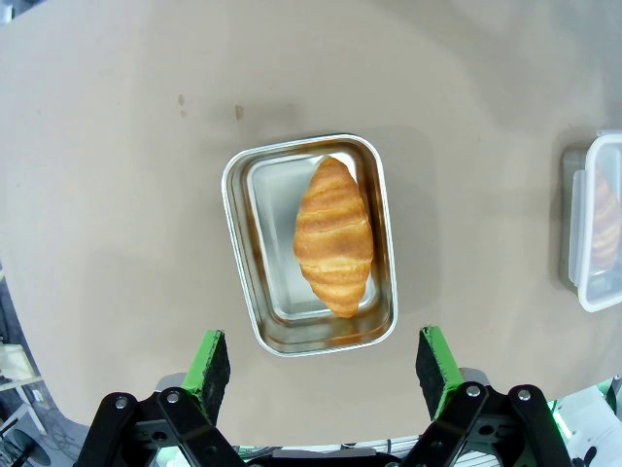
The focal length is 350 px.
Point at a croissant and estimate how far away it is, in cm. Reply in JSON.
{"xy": [333, 242], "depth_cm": 28.9}
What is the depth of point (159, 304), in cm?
35.9
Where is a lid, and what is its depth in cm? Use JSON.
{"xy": [595, 269], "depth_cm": 32.8}
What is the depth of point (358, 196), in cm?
29.0
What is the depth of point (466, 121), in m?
0.30
